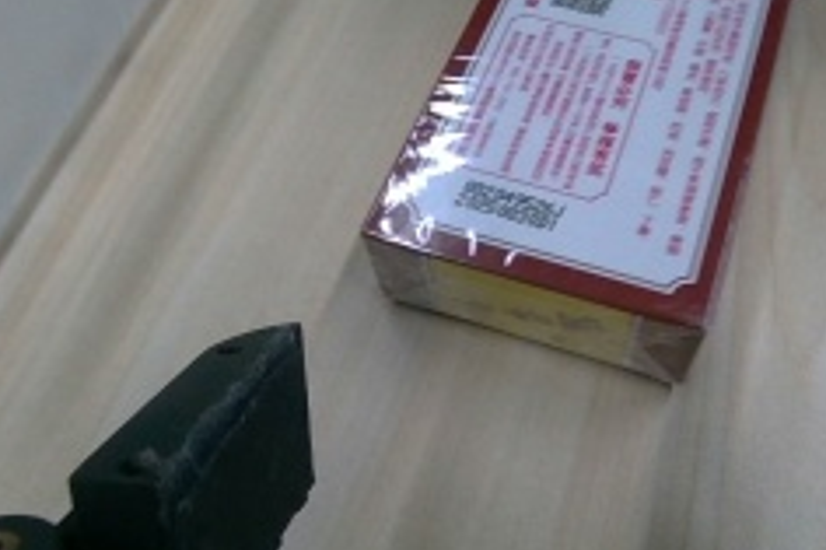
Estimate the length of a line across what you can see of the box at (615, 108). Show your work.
Physical span ~ 5.7 cm
Opposite edges: (454, 60), (749, 149)
Apparent span = sqrt((749 - 454)**2 + (149 - 60)**2) = 308 px
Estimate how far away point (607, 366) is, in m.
0.14
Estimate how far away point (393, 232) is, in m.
0.13
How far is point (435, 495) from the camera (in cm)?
13.2
